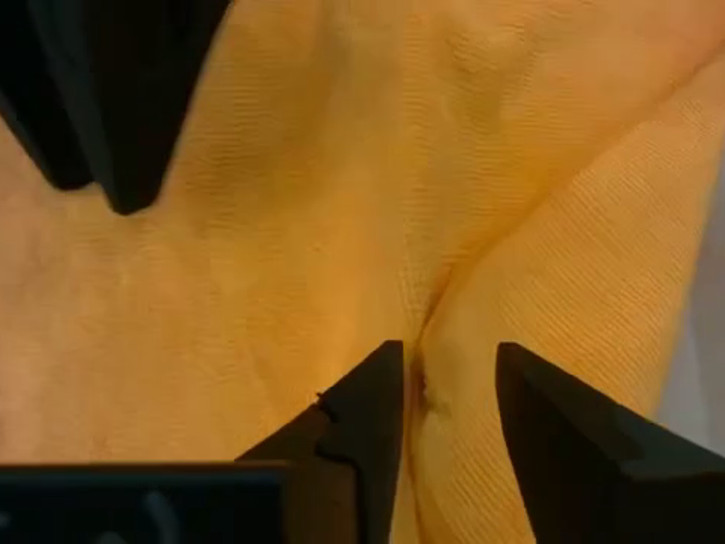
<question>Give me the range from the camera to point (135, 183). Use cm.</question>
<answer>12.2 cm.</answer>
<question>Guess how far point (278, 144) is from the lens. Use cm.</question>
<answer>14.5 cm.</answer>
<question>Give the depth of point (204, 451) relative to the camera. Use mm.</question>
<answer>131 mm.</answer>
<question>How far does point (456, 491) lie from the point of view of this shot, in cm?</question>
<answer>12.5 cm.</answer>
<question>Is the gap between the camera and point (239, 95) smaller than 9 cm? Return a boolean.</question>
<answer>False</answer>
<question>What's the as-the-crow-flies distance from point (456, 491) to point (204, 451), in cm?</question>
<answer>6.7 cm.</answer>
